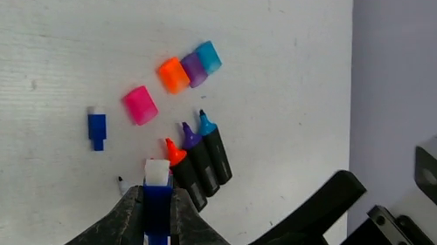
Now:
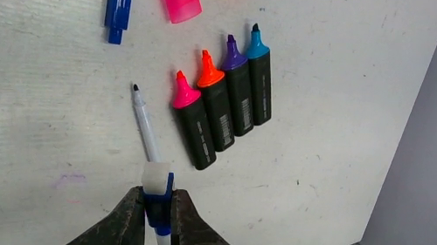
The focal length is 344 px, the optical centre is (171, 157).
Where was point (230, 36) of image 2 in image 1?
[184, 123]
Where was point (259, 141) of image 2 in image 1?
[228, 196]
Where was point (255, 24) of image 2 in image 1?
[201, 110]
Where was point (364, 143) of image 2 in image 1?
[318, 177]
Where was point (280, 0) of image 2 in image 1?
[216, 87]
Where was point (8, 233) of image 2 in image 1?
out of view
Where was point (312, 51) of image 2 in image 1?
[251, 116]
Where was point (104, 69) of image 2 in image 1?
[94, 170]
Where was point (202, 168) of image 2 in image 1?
hidden
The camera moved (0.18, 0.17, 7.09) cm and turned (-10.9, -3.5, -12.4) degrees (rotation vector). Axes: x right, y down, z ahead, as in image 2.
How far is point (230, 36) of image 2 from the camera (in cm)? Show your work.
Same point in image 1: (184, 123)
Lens distortion: small
Corrected for the turn = (184, 123) rotated by (10.9, 3.5, 12.4) degrees = (220, 61)
Parallax in y = 61 - 36 = 25 px
Pixels from centre = 61 - 157 = -96 px
Depth = (focal length * move down - pixels from centre * move ahead) / parallax = (344 * 0.17 - (-96) * 7.09) / 25 = (58.48 - (-680.64)) / 25 = 739.12 / 25 = 29.6 cm
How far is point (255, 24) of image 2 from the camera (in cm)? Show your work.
Same point in image 1: (201, 110)
Lens distortion: small
Corrected for the turn = (201, 110) rotated by (10.9, 3.5, 12.4) degrees = (241, 51)
Parallax in y = 51 - 24 = 27 px
Pixels from centre = 51 - 157 = -106 px
Depth = (focal length * move down - pixels from centre * move ahead) / parallax = (344 * 0.17 - (-106) * 7.09) / 27 = (58.48 - (-751.54)) / 27 = 810.02 / 27 = 30.0 cm
